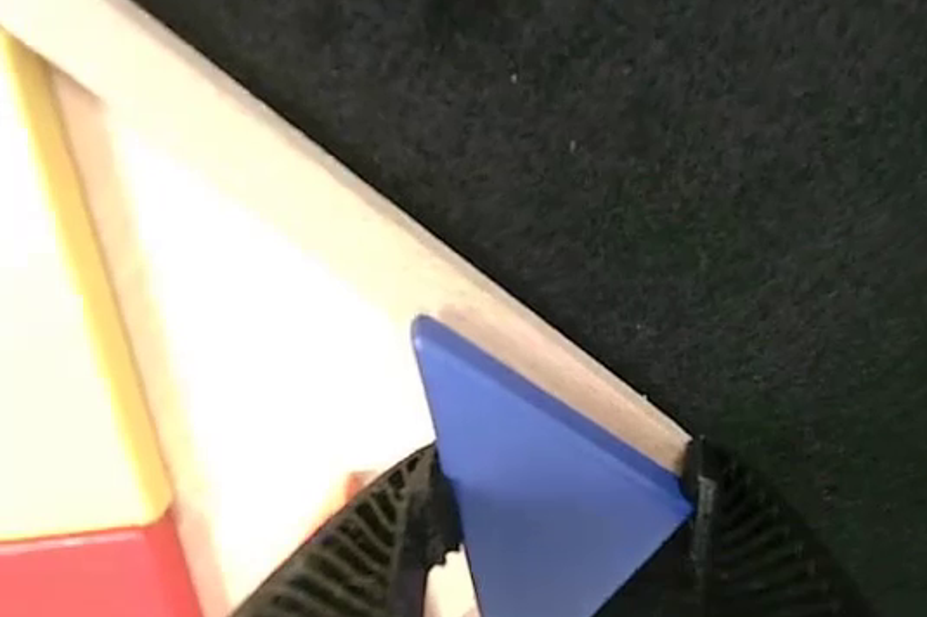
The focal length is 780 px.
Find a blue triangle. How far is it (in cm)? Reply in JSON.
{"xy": [563, 508], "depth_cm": 12.2}
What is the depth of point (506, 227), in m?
0.123
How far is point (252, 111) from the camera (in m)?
0.113
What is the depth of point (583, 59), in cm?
11.5
